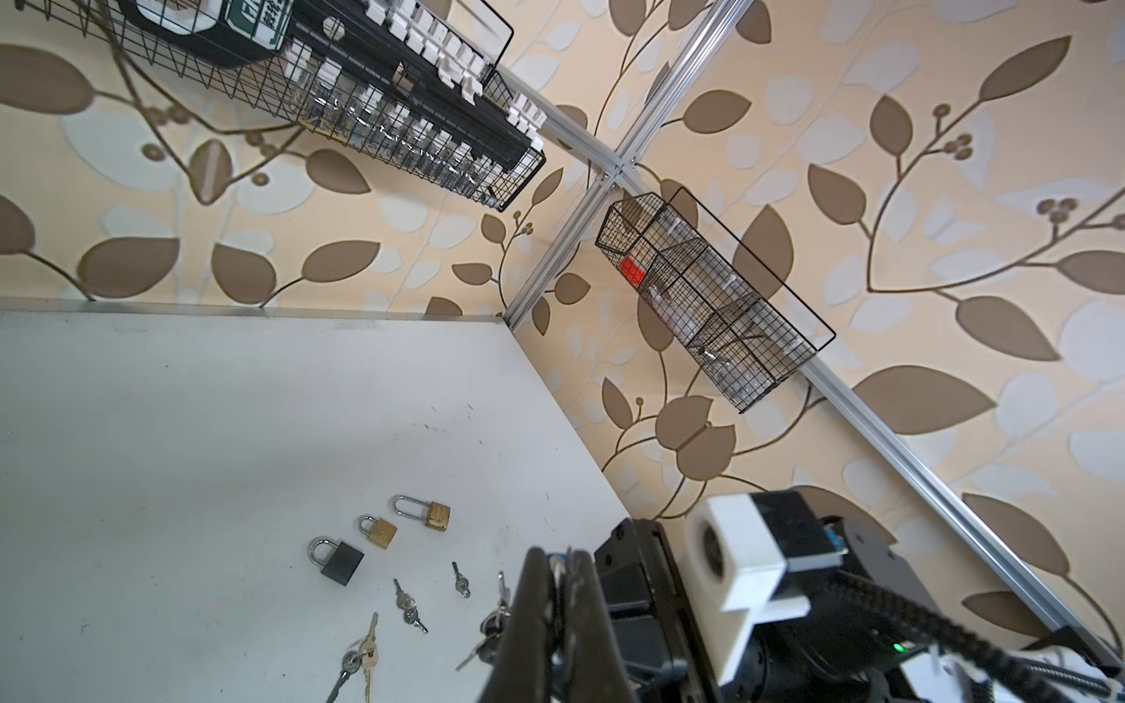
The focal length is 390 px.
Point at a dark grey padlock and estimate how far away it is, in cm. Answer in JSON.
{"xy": [345, 558], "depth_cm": 41.4}
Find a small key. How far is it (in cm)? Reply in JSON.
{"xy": [349, 667], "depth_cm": 36.5}
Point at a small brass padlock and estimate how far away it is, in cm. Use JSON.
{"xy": [435, 518], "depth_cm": 50.1}
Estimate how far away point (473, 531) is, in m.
0.54
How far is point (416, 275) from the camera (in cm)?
72.0
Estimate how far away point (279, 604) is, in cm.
36.6
